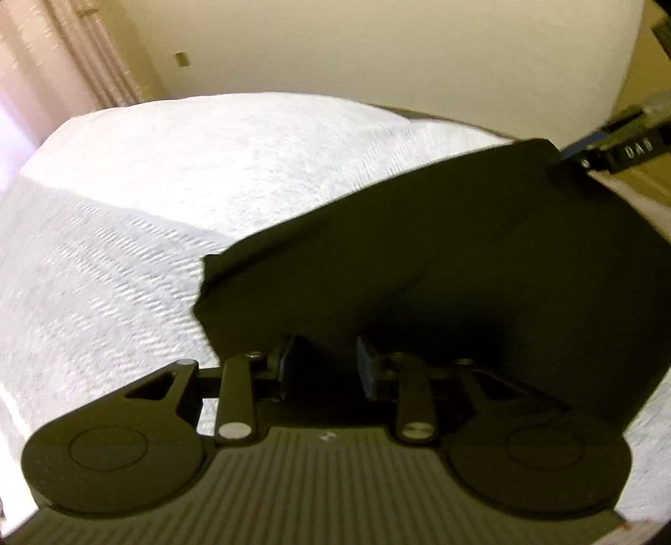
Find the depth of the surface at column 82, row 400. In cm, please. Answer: 20.5 cm
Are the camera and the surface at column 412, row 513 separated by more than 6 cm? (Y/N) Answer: N
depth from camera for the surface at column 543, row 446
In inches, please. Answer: 1.9 in
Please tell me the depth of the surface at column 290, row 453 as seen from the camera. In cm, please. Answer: 5.6 cm
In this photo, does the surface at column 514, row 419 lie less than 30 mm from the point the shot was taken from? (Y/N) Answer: N
